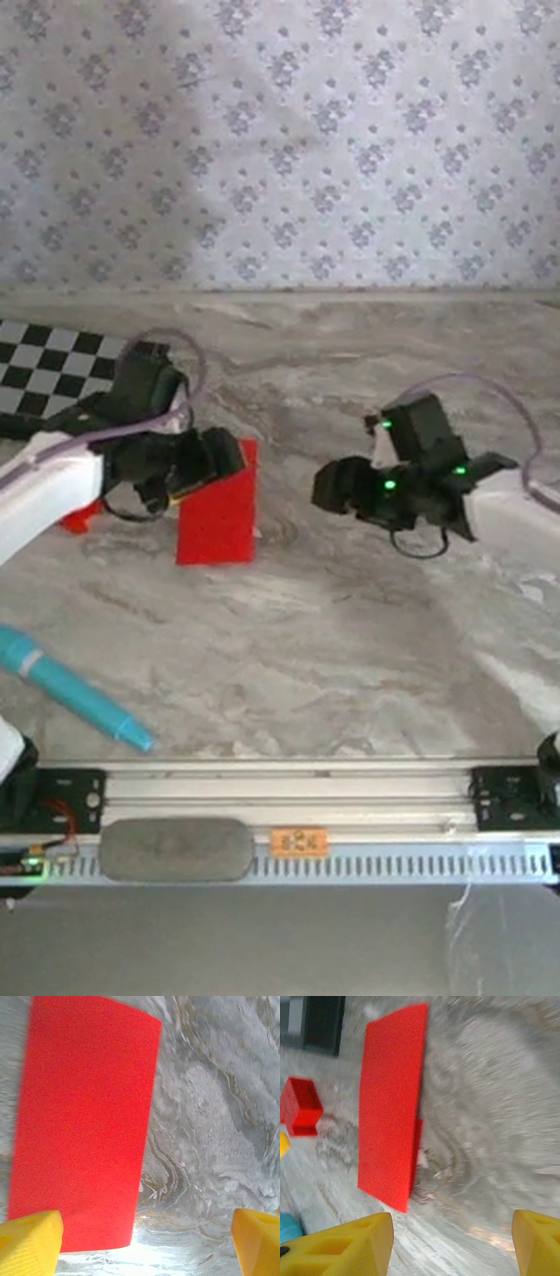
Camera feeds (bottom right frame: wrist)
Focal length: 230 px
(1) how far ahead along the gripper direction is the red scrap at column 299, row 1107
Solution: 23.1 cm
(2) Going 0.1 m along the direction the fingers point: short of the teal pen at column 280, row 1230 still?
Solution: Yep
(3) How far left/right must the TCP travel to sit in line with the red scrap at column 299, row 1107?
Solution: 21.0 cm to the left
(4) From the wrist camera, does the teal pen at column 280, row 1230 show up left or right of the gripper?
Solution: Left
